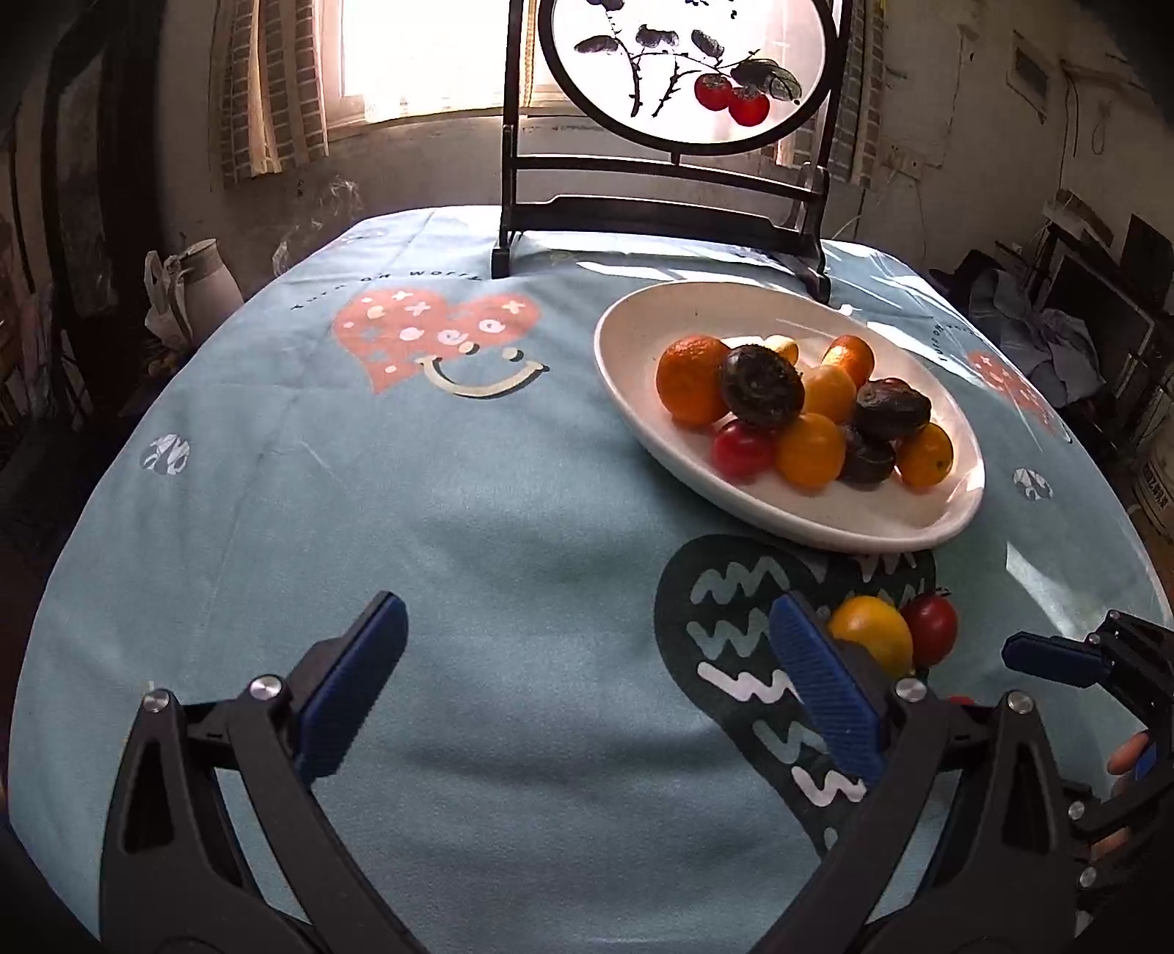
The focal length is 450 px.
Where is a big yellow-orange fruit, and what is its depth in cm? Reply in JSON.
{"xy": [690, 362], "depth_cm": 21.0}
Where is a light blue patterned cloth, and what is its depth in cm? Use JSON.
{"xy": [585, 759], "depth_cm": 12.5}
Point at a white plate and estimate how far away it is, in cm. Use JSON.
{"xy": [890, 518], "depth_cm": 19.6}
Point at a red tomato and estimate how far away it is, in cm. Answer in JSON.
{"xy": [743, 452], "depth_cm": 19.7}
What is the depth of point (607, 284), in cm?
36.4
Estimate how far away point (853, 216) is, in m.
0.900
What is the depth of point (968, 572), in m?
0.175
